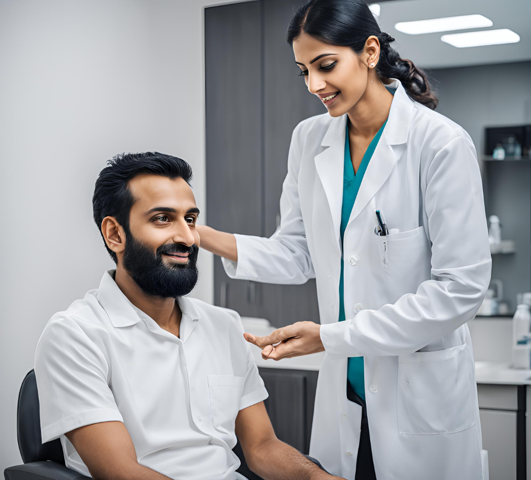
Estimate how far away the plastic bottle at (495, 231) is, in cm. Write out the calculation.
Edges: (494, 215), (495, 244)
Physical span ≈ 12.7 cm
Apparent span = √((495 − 494)² + (244 − 215)²) = 29 px
Focal length ≈ 560 px
Depth = focal length × physical span / apparent span = 560 × 12.7 / 29 = 245.2 cm
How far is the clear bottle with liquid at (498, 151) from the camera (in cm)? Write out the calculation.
Edges: (498, 143), (498, 160)
Physical span ≈ 7.3 cm
Apparent span = 160 − 143 = 17 px
Depth = focal length × physical span / apparent span = 560 × 7.3 / 17 = 240.5 cm
